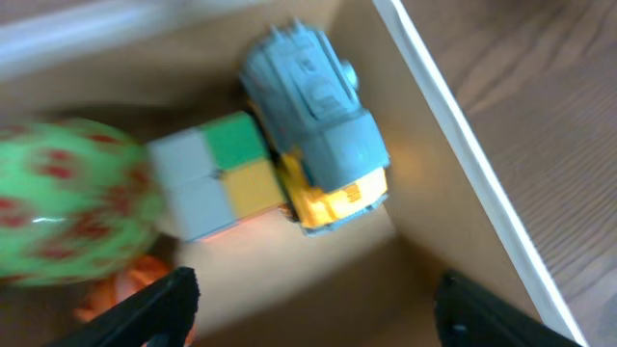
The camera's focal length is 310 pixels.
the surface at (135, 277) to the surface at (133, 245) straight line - 2.7 centimetres
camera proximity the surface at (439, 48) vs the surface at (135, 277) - the surface at (135, 277)
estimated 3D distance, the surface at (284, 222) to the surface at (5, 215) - 13.4 centimetres
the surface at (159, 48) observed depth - 13.4 centimetres
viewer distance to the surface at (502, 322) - 6.3 centimetres
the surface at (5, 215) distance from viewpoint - 9.7 centimetres
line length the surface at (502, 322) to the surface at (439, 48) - 24.1 centimetres
